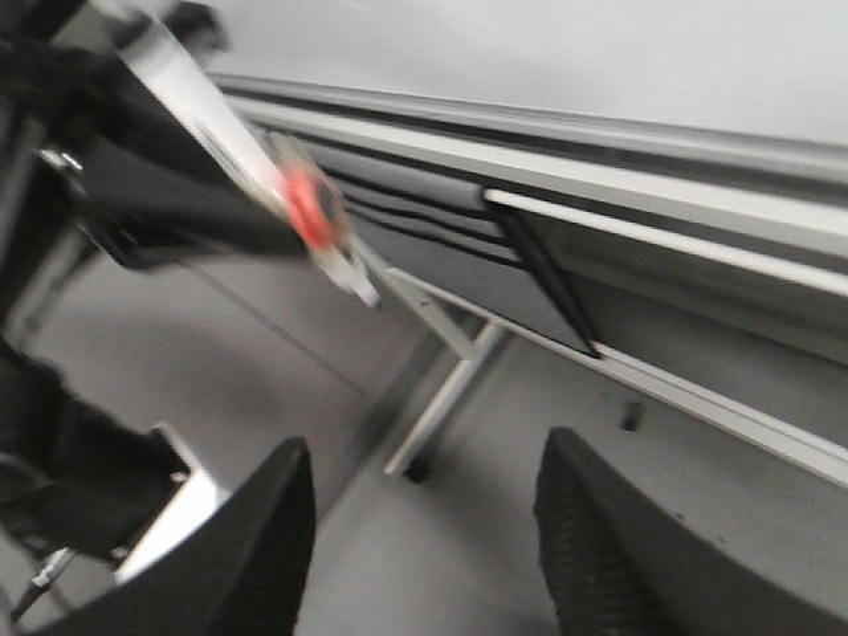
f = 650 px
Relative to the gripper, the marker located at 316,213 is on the left.
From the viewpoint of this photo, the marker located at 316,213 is 0.212m away.
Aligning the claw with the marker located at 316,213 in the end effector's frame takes 0.036m to the left and 0.024m up.
